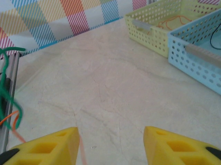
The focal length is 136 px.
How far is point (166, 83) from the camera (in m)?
0.315
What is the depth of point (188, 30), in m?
0.333
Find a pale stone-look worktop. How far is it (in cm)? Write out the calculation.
Position in the image: (113, 90)
Opposite edges: (15, 91), (213, 91)
Span in pixels = 213 - 15 = 198 px
True span ≈ 51.4 cm
Distance = focal length * true span / span in pixels = 136 * 51.4 / 198 = 35.3 cm
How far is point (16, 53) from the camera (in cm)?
61.7
